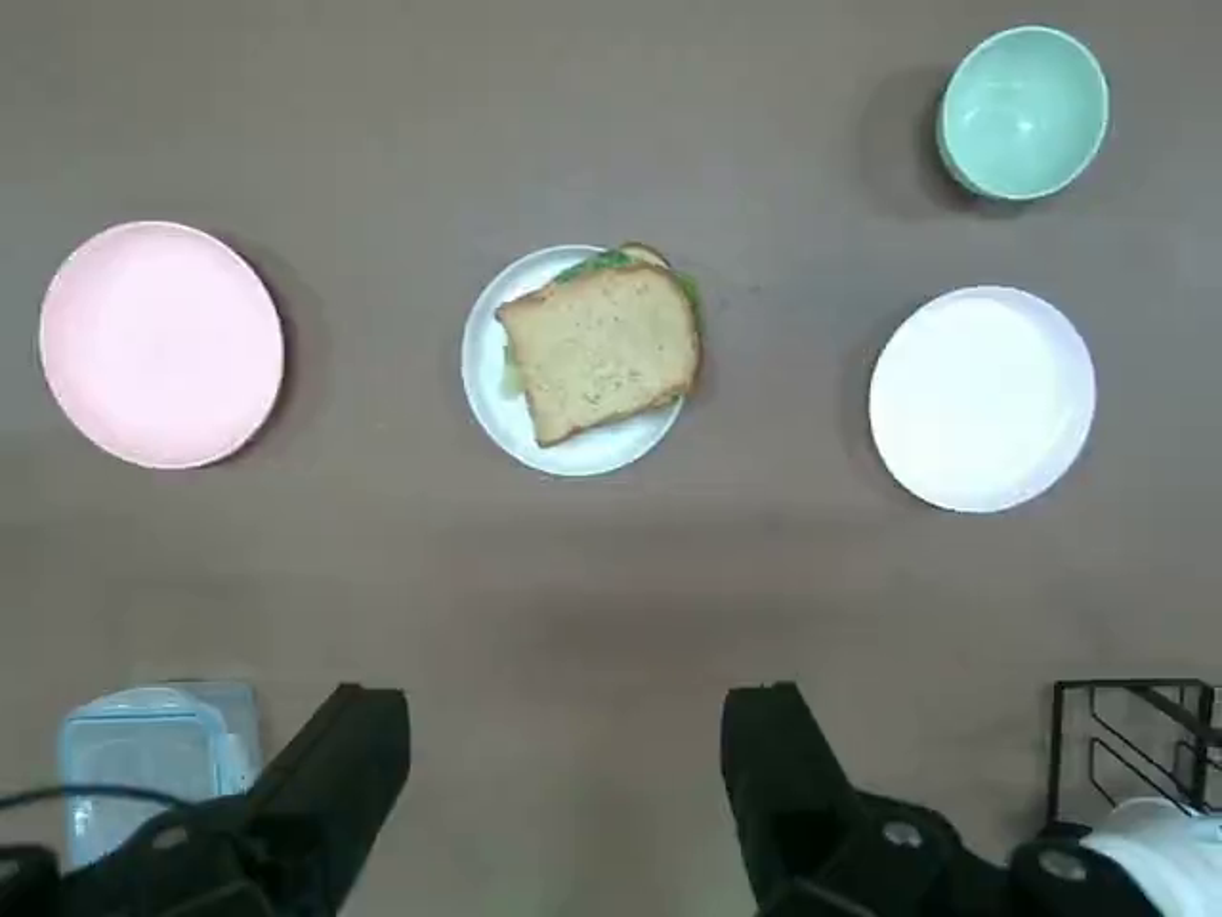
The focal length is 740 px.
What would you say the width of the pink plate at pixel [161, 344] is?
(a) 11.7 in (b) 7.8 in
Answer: (b)
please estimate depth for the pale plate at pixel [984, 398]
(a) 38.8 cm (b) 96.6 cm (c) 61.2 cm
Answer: (c)
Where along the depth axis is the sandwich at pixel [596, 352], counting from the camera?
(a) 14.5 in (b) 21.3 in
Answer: (b)
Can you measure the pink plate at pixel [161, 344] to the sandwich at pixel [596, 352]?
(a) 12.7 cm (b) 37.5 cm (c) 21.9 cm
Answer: (b)
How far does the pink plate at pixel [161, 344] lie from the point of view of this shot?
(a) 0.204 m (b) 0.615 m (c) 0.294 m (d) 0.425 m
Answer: (b)
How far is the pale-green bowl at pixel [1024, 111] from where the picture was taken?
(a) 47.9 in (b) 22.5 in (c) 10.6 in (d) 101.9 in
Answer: (b)
